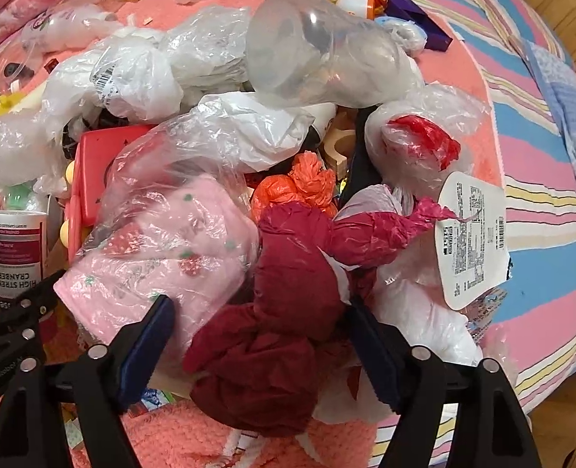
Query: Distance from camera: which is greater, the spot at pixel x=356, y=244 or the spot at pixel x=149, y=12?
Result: The spot at pixel x=149, y=12.
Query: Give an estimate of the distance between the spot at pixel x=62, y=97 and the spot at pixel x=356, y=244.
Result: 20.3 centimeters.
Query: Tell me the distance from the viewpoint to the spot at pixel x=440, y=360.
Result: 6.7 centimeters.
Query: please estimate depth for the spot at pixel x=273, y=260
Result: 9.3 centimeters.
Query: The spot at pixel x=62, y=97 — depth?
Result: 11.6 centimeters.
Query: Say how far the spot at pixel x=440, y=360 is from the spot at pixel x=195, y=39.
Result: 18.6 centimeters.
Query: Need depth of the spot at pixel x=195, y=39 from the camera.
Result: 11.7 centimeters.
